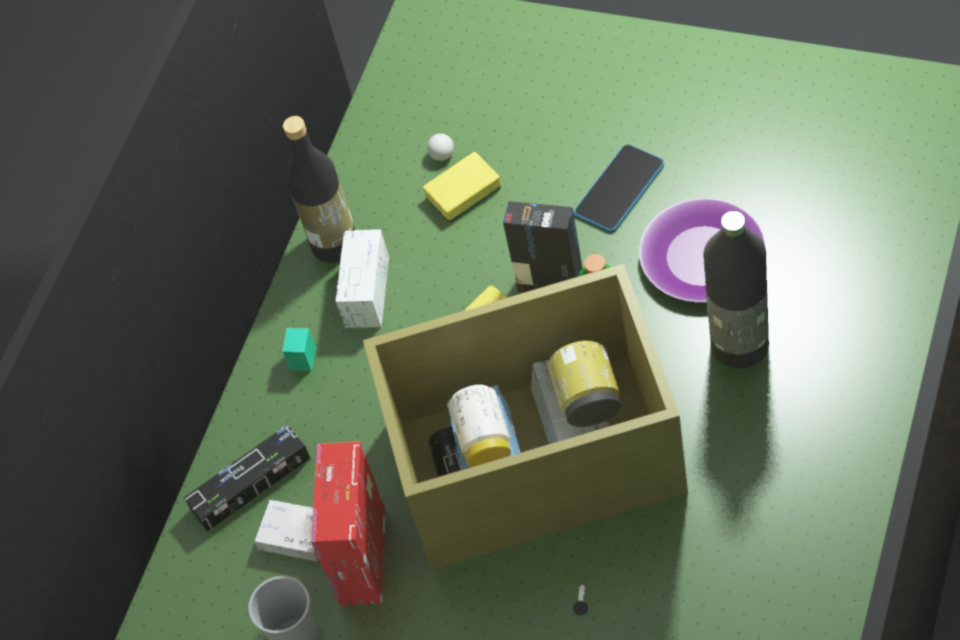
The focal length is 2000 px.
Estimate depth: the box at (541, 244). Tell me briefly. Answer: I'd say 2.95 m.
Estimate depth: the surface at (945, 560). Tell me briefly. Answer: I'd say 3.46 m.
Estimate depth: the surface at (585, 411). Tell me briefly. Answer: I'd say 2.79 m.
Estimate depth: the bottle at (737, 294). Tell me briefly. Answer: I'd say 2.78 m.
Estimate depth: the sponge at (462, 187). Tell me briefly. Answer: I'd say 3.16 m.
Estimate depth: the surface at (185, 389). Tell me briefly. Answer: I'd say 3.33 m.
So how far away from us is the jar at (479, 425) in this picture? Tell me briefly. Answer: That's 2.73 m.
